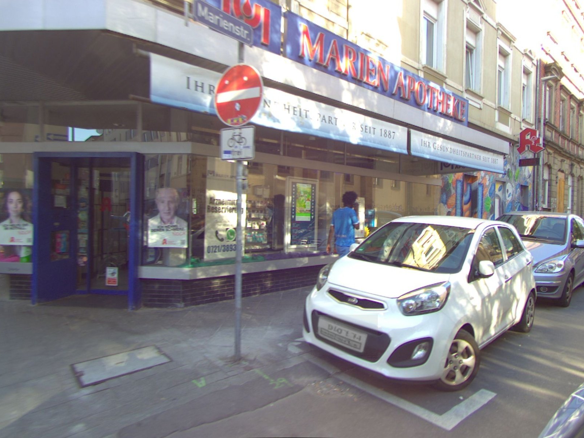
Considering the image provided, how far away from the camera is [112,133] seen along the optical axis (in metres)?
7.63

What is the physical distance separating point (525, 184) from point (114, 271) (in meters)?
16.1

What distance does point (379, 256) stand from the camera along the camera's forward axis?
399 centimetres

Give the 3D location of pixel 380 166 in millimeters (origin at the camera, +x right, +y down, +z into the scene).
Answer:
(2396, -1351, 9743)

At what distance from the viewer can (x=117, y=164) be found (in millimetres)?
6027

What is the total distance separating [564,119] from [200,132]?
808 inches

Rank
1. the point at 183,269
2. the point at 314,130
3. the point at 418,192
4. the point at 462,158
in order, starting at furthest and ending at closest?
1. the point at 418,192
2. the point at 462,158
3. the point at 183,269
4. the point at 314,130

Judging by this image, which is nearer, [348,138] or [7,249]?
[348,138]

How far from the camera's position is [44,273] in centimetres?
550

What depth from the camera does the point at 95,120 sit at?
6.65 meters

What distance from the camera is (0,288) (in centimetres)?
641

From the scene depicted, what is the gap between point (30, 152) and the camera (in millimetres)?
5487

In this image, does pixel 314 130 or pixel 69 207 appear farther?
pixel 69 207

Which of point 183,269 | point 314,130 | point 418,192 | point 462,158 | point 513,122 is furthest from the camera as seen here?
point 513,122

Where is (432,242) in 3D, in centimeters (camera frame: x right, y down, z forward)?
(188, 31, 485)

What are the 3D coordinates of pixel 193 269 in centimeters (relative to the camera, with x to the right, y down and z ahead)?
(-143, 70, 526)

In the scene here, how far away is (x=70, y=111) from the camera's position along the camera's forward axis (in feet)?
19.6

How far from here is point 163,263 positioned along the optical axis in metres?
5.62

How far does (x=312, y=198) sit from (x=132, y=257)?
3.67 m

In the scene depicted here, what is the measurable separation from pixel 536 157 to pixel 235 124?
46.7ft

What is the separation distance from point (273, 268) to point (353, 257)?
7.85 feet

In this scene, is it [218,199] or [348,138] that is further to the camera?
[218,199]

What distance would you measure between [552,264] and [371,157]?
506cm
